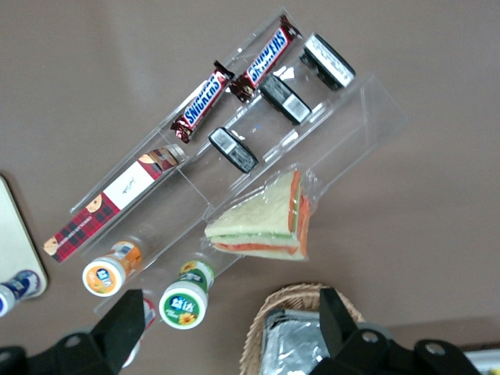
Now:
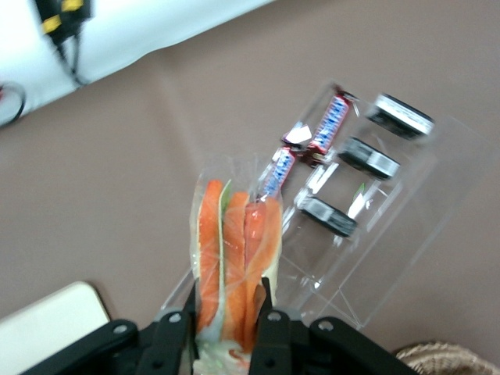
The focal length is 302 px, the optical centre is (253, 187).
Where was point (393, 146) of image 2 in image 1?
[328, 97]
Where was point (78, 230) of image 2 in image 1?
out of view
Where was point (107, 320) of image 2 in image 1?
[16, 212]
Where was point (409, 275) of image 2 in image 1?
[312, 223]
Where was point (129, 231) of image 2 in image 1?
[46, 128]
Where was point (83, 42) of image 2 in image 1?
out of view
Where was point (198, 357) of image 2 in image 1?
moved
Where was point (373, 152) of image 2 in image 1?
[290, 94]
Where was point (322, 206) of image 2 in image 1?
[227, 138]
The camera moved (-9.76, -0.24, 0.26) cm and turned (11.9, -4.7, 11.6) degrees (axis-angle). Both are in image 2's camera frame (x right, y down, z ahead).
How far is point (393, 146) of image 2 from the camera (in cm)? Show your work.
Same point in image 1: (328, 97)
Lens distortion: small
With the camera's turn undone = (328, 97) rotated by (-11.9, 4.7, -11.6) degrees = (338, 145)
Shift in x = 338 - 393 = -55 px
Pixels from centre = 338 - 253 = 85 px
Depth = (focal length * move right - pixels from centre * move ahead) / shift = (302 * (-9.76) - 85 * 0.26) / (-55) = (-2947.52 - 22.1) / (-55) = -2969.62 / (-55) = 54.0 cm
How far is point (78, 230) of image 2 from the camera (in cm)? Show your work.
Same point in image 1: out of view, so can't triangulate
Depth ≈ 59.8 cm
